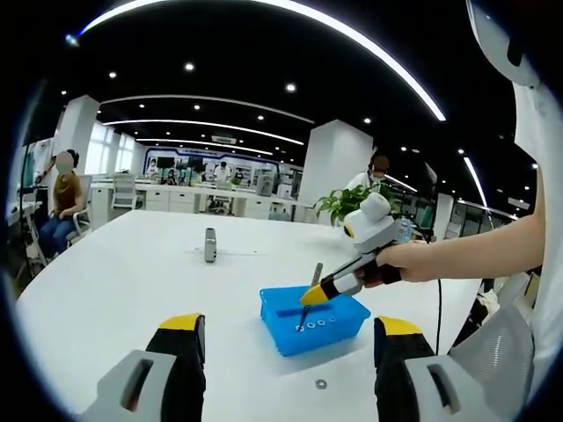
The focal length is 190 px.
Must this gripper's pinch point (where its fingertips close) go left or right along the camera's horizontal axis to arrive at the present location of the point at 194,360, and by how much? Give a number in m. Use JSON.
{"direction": "left", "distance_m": 0.048}

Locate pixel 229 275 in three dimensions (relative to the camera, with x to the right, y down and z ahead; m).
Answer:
(-0.159, 0.117, 0.431)

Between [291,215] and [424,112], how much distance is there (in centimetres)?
322.4

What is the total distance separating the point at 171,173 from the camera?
4092mm

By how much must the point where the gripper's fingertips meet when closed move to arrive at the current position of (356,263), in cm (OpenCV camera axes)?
(8.6, -0.9, 13.4)

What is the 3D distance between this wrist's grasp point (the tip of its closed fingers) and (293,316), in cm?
23.2

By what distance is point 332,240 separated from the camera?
971mm

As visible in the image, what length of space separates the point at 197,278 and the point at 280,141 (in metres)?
5.052

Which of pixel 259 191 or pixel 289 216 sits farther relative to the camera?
pixel 289 216

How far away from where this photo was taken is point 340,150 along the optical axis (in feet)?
9.584

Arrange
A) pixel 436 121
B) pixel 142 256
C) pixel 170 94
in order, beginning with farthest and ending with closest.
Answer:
1. pixel 170 94
2. pixel 436 121
3. pixel 142 256

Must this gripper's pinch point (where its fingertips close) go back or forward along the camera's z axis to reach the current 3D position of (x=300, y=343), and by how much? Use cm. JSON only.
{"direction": "forward", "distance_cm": 10.9}

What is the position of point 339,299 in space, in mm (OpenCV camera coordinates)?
(94, 145, 354)

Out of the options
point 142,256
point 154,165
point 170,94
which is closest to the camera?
point 142,256

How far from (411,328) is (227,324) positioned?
0.279 meters

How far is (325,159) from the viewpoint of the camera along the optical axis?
306.6 cm

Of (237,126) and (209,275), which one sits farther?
(237,126)

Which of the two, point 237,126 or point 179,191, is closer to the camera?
point 179,191

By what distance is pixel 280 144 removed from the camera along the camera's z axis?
480.7 centimetres

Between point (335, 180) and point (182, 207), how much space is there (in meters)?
2.399

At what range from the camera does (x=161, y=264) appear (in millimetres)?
385

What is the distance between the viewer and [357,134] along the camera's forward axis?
2.959 metres

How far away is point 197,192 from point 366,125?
3145 millimetres

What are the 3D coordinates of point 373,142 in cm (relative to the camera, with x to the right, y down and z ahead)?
(169.8, -181.6, 339.0)

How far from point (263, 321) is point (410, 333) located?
0.896 ft

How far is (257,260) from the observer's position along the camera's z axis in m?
0.556

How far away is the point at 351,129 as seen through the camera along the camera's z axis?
290.1cm
